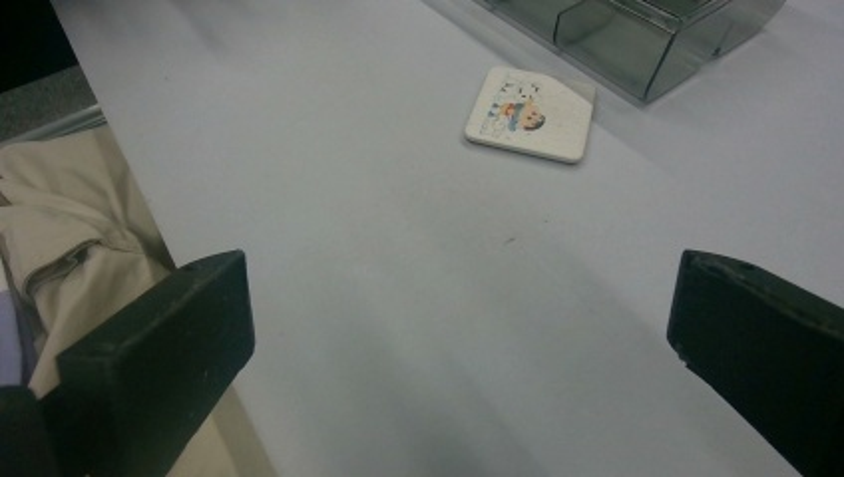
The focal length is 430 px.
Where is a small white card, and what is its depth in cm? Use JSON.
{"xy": [532, 114], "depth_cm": 21.7}
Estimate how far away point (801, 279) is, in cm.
16.9
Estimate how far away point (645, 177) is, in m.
0.199
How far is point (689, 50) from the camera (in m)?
0.206
